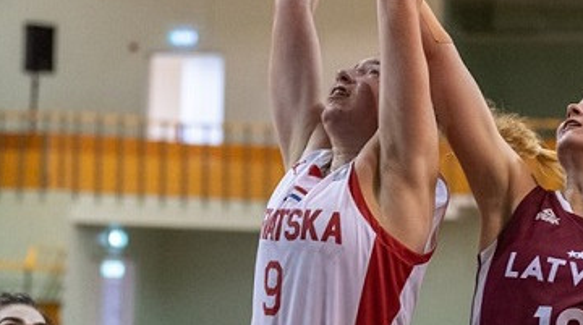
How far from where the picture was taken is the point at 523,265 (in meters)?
3.64

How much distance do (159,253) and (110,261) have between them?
1820mm

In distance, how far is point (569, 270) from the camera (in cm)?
360

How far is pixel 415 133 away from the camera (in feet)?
12.0

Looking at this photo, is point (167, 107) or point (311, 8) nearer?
point (311, 8)

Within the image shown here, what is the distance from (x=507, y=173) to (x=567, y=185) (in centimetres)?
16

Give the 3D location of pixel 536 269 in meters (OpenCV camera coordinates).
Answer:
(0.50, 0.22, 3.62)

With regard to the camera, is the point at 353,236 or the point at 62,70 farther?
the point at 62,70

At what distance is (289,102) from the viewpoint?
431 cm

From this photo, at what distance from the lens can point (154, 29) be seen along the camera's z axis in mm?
24868

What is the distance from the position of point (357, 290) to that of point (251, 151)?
18853 mm

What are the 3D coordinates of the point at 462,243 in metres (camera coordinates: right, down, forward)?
(2.27, 1.07, 23.83)

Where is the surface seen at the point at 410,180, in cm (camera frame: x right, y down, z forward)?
(25, 4, 373)

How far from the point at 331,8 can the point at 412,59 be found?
20546 millimetres

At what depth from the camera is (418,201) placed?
3.77m

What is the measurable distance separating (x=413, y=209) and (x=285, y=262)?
0.29 m

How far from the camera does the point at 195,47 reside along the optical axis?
976 inches

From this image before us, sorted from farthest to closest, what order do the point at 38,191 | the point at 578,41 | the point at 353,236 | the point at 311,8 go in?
the point at 578,41 → the point at 38,191 → the point at 311,8 → the point at 353,236

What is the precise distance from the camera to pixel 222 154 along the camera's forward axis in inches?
890

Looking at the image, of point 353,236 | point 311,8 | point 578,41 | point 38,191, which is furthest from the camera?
point 578,41

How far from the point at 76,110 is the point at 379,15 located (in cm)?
2140

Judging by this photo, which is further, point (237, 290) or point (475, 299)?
point (237, 290)

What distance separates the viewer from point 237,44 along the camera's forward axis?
24646 millimetres
